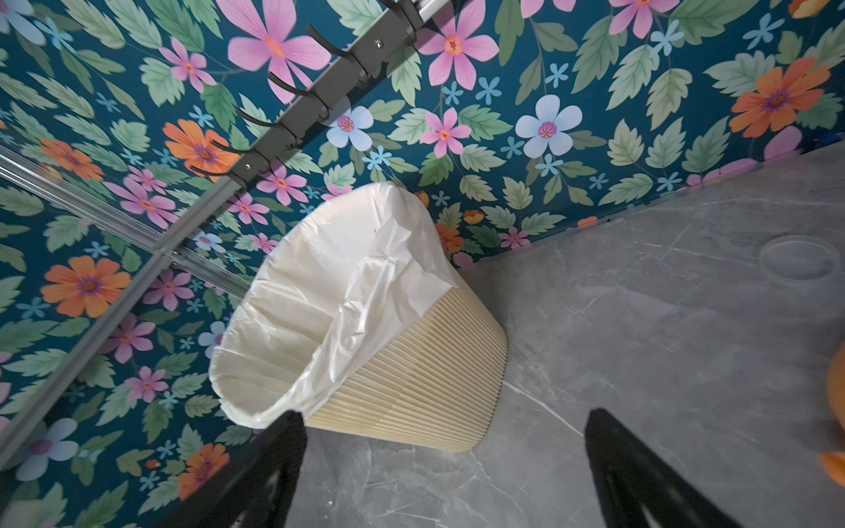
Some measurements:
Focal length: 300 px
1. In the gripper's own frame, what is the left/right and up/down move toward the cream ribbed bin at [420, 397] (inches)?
To line the gripper up with the cream ribbed bin at [420, 397] in its own frame, it should move 0.7 in left and 6.9 in down.
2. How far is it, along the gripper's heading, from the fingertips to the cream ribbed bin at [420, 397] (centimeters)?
Counting only the direction the gripper points, the cream ribbed bin at [420, 397] is ahead of the jaw tips by 15.7 cm.
